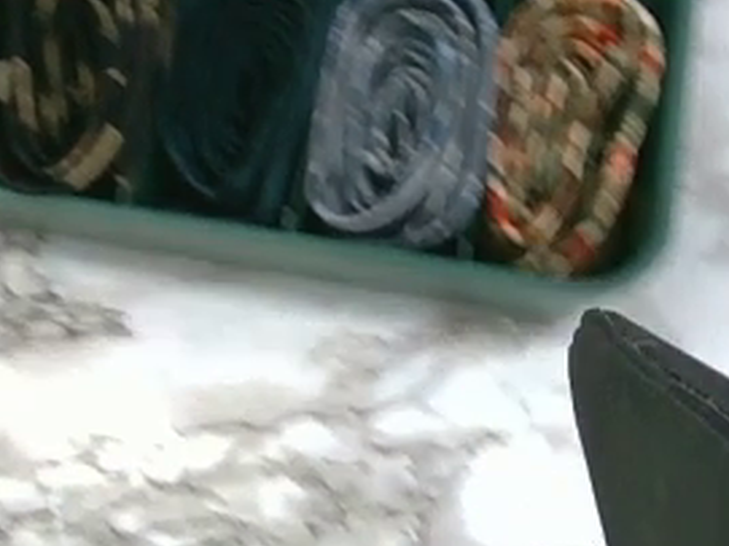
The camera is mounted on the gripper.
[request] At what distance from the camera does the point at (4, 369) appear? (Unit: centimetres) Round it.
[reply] About 43 centimetres from the camera.
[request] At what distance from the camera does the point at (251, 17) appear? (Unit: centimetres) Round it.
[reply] About 39 centimetres from the camera.
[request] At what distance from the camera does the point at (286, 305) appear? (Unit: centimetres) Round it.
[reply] About 43 centimetres from the camera.
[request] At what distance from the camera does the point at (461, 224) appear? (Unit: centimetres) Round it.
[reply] About 36 centimetres from the camera.
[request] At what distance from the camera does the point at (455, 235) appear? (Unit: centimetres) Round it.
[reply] About 36 centimetres from the camera.
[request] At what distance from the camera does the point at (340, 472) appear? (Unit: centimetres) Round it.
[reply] About 41 centimetres from the camera.
